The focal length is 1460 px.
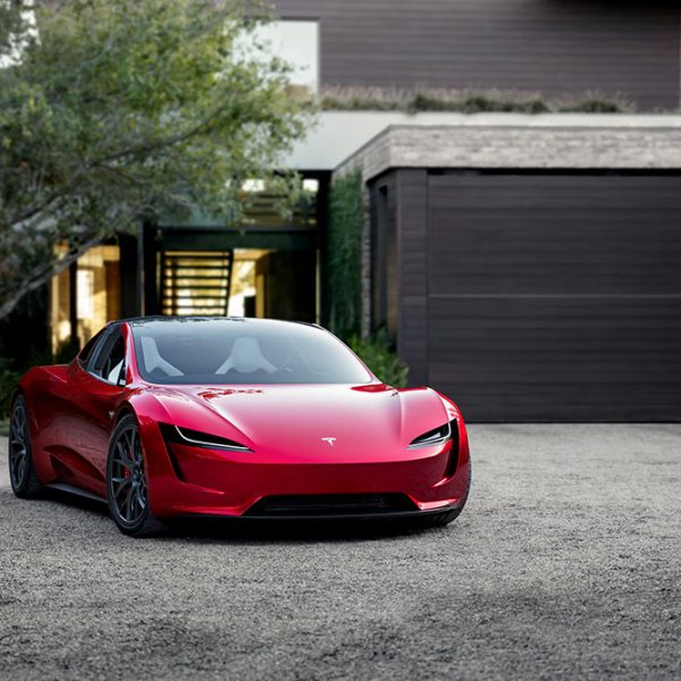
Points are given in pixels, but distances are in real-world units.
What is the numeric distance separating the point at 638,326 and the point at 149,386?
40.0 feet

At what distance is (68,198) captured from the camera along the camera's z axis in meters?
18.7

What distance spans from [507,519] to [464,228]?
10.8 metres

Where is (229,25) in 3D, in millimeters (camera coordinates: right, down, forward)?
(-1457, -4147, 19281)

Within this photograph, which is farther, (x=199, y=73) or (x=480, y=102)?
(x=480, y=102)

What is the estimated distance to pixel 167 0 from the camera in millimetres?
17234

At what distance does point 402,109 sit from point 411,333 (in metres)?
7.61

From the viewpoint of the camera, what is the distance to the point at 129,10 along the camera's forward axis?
16.9 m

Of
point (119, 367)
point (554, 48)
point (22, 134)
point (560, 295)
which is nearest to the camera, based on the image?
point (119, 367)

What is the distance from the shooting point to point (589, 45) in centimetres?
3036

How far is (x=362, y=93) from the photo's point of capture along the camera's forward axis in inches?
1093

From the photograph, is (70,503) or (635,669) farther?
(70,503)

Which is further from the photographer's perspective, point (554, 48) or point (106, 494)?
point (554, 48)

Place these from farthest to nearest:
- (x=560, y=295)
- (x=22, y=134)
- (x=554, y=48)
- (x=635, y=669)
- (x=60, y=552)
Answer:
(x=554, y=48) → (x=560, y=295) → (x=22, y=134) → (x=60, y=552) → (x=635, y=669)

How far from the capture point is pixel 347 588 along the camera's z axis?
6.39 metres

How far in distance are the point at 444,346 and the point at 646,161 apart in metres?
3.63

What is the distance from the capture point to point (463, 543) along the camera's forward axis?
7.79 meters

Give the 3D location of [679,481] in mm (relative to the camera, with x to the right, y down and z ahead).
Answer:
(2644, 1103, 11430)

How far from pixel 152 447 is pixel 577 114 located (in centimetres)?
1939

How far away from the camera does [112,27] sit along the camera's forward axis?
16.8 meters

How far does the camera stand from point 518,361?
1941 centimetres

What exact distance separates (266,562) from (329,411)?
1253 mm

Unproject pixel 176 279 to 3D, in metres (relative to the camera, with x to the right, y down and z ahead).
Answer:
(-3.12, -1.16, 27.86)
